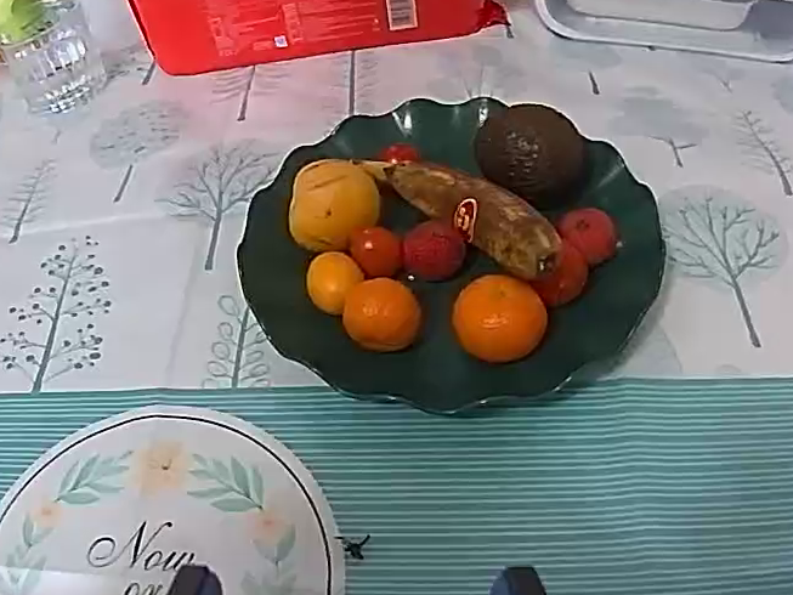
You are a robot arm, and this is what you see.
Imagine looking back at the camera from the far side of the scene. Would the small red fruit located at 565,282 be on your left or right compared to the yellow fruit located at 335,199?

Left

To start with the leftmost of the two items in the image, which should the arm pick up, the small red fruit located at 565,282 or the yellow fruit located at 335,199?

The yellow fruit

